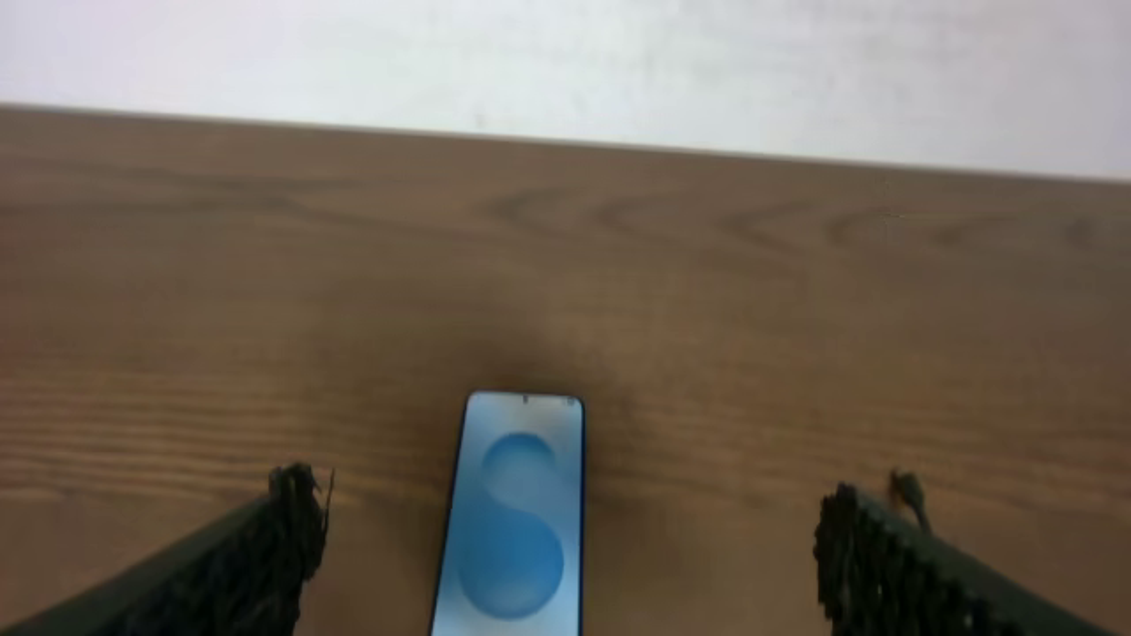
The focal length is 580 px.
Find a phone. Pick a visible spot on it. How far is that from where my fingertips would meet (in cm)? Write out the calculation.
Where the fingertips would meet: at (564, 521), depth ≈ 9.5 cm
Phone: at (508, 589), depth ≈ 29.0 cm
Forward = object depth − fingertip depth = 29.0 − 9.5 = 19.5 cm
Right of the fingertips ≈ -3.0 cm
Down from the fingertips ≈ 10.3 cm
Straight-line distance = √(forward² + right² + down²) = √(19.5² + (-3.0)² + 10.3²) = 22.3 cm
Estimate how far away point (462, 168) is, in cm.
50.9
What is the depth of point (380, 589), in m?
0.29
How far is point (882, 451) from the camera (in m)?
0.37
